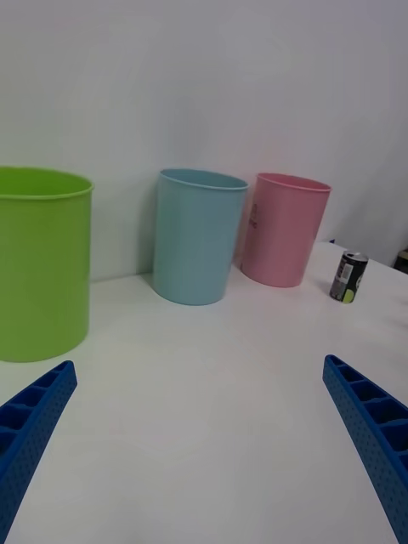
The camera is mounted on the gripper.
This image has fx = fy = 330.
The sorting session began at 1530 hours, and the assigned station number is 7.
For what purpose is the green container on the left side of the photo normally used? It is normally used for holding waste or other discarded items.
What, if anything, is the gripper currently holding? The gripper is not holding anything.
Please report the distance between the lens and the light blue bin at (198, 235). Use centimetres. 52.6 cm
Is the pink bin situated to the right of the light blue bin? Yes, the pink bin is situated to the right of the light blue bin.
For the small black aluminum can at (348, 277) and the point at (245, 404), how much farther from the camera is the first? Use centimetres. 26.1 cm
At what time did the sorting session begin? The sorting session began at 1530 hours.
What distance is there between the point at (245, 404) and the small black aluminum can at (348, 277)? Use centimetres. 38.4 cm
